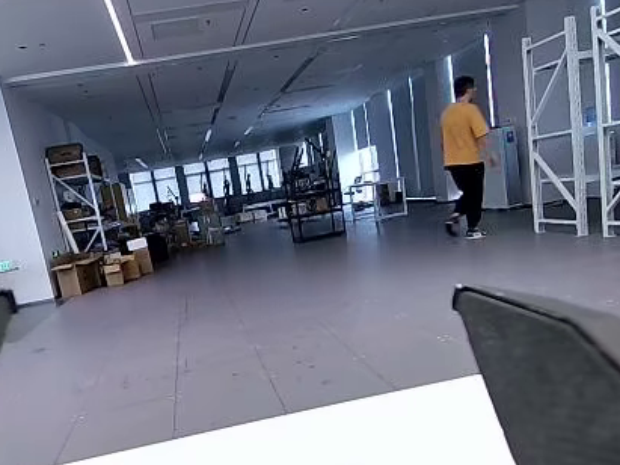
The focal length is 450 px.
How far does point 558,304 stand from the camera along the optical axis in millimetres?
73

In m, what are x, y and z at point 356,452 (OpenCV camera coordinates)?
(0.041, 0.191, 0.382)

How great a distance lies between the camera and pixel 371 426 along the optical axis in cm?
42.2

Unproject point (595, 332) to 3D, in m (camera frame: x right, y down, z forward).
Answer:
(0.037, 0.013, 0.063)

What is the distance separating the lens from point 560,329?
6.6 cm

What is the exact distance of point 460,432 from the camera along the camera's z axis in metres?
0.404

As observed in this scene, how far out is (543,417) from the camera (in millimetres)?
70

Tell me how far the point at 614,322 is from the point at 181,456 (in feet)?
1.347

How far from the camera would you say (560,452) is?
6.6 centimetres

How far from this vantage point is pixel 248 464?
374 mm

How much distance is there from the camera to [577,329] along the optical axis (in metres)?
0.064

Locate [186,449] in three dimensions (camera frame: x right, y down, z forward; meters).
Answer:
(-0.116, 0.204, 0.401)

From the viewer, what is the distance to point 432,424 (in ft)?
1.375
